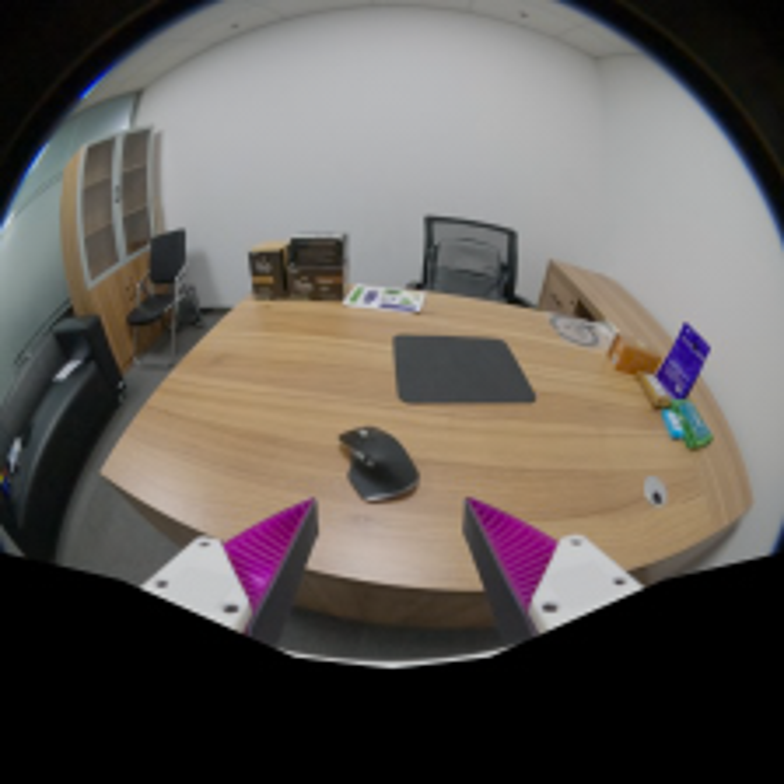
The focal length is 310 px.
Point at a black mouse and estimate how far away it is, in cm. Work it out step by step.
Position in the image: (383, 470)
Endpoints: (372, 428), (390, 500)
Apparent span = sqrt((390 - 372)^2 + (500 - 428)^2) = 74 px
Real span: about 9.8 cm
Distance from the camera = focal length * real span / apparent span = 310 * 9.8 / 74 = 41.1 cm
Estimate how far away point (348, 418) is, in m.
0.464
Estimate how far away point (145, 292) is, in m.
1.674
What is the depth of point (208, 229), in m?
1.781
